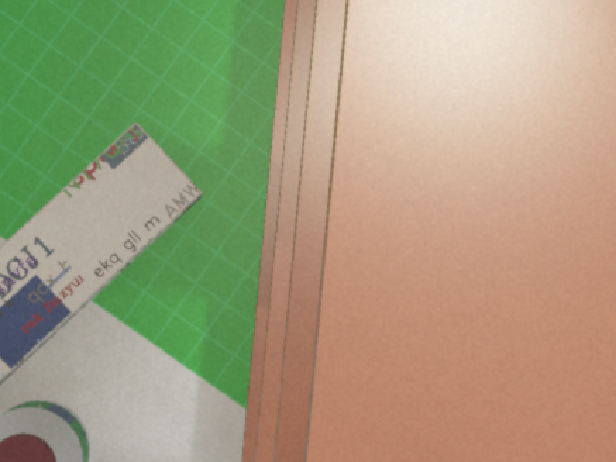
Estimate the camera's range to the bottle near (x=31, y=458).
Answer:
768mm
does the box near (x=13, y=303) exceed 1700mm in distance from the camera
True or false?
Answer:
False
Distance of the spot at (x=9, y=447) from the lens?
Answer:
767mm
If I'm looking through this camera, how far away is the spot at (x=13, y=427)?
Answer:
788mm
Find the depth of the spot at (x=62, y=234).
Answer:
836mm
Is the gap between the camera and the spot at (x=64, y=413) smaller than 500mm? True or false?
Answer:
False
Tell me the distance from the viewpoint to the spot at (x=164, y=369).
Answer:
877mm
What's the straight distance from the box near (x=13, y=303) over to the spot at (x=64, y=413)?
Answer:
57mm
